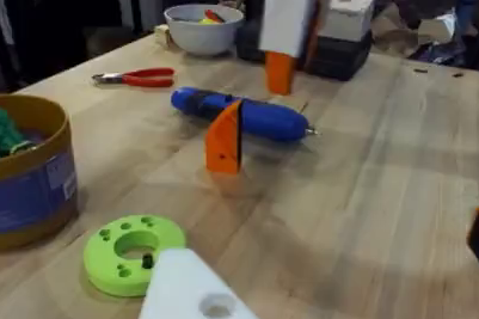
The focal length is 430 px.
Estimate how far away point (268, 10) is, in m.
0.34
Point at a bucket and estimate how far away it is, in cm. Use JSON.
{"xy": [0, 202], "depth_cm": 35.8}
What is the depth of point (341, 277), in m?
0.39
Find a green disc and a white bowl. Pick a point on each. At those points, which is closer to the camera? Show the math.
Green disc: pixel (120, 274), depth ≈ 35.9 cm
White bowl: pixel (204, 40), depth ≈ 80.8 cm
Compare the depths: 35.9 < 80.8
Closer to the camera: green disc
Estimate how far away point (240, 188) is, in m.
0.50
